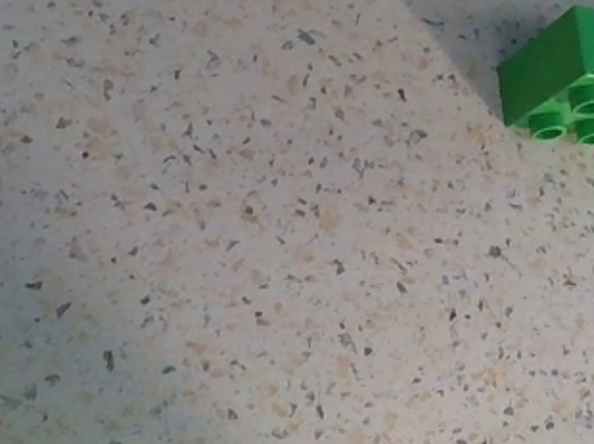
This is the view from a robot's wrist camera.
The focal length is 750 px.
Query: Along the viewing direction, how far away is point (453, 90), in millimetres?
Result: 210 millimetres
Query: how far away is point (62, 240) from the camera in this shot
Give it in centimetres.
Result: 15.9 centimetres
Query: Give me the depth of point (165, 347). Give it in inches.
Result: 6.3 inches
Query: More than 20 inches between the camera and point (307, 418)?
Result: no
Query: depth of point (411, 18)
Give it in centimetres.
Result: 21.3 centimetres
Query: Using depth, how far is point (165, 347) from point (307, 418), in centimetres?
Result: 3.6 centimetres
